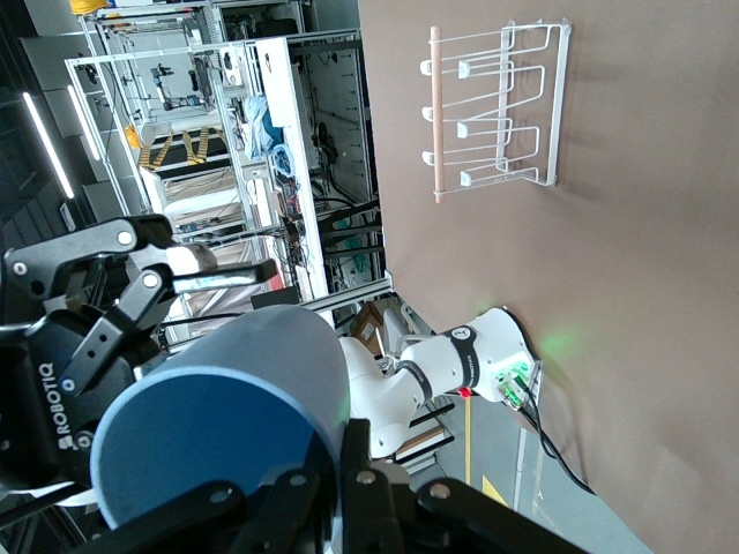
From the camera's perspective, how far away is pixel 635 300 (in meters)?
0.645

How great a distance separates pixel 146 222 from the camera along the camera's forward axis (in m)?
0.249

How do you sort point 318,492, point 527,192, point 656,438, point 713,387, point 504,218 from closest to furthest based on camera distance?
point 318,492
point 713,387
point 656,438
point 527,192
point 504,218

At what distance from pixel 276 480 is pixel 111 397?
0.176 meters

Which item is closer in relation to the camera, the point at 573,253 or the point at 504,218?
the point at 573,253

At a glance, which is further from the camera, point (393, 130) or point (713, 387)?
point (393, 130)

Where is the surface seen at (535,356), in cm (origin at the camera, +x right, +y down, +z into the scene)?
(33.3, 15.8, 91.2)

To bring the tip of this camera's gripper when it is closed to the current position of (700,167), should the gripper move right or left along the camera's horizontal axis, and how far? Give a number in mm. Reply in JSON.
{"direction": "right", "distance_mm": 389}

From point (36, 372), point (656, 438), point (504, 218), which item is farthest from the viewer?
point (504, 218)

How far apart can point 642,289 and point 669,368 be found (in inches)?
4.60

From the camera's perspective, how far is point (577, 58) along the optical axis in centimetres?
62.6

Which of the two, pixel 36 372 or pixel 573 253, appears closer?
pixel 36 372

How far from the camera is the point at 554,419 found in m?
0.907

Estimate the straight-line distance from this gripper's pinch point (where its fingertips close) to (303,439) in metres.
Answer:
0.037

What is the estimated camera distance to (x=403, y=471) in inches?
5.26

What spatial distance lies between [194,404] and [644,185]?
0.615 meters

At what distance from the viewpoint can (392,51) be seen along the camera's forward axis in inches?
45.15

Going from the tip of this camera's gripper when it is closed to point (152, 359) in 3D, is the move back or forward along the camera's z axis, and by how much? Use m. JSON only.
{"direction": "forward", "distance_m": 0.096}

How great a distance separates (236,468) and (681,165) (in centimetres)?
59.0

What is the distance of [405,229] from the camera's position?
137.2cm

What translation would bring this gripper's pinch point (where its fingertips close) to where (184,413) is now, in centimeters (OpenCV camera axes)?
(-6.2, -0.7, 0.9)

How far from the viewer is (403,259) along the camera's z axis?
1.449 meters

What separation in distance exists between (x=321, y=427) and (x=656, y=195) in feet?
1.976

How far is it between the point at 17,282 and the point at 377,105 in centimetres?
121.4

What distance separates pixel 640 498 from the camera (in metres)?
0.739

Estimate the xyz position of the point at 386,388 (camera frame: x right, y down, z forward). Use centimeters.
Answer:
(2.5, 20.2, 82.4)

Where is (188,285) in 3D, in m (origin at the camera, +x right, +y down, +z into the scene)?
(-0.100, 0.004, 0.241)
